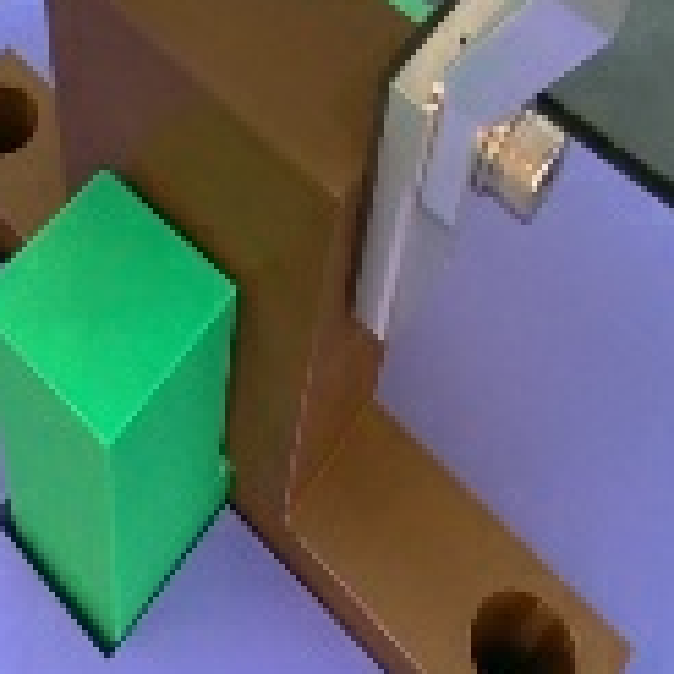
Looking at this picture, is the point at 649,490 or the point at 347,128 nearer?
the point at 347,128

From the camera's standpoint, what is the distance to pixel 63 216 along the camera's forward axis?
13.7 centimetres

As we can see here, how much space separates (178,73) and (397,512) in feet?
0.28

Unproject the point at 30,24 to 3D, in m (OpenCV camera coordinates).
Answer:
(-0.087, -0.067, 0.233)

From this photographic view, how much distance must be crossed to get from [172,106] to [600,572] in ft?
0.39

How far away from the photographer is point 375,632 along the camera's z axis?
166mm

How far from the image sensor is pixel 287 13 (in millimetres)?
129

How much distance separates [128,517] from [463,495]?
0.07 meters

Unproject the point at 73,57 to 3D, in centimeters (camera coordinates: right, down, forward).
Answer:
(-4.4, -3.6, 14.0)

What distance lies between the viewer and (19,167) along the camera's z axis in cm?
19.9

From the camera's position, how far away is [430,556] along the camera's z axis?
17.3 cm

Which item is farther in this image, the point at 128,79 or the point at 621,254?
the point at 621,254

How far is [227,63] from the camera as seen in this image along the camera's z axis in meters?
0.12

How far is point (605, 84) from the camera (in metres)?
0.33

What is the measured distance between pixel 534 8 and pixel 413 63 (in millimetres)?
17

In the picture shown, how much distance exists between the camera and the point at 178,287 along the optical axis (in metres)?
0.13

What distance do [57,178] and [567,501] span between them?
0.422ft

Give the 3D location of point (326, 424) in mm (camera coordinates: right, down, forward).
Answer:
(-2, 12, 163)

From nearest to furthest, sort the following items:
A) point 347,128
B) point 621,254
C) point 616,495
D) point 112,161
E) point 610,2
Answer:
1. point 610,2
2. point 347,128
3. point 112,161
4. point 616,495
5. point 621,254

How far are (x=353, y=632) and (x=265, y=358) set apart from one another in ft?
0.17

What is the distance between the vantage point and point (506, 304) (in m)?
0.22

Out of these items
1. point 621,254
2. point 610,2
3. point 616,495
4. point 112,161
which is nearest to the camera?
point 610,2

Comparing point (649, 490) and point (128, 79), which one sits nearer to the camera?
point (128, 79)
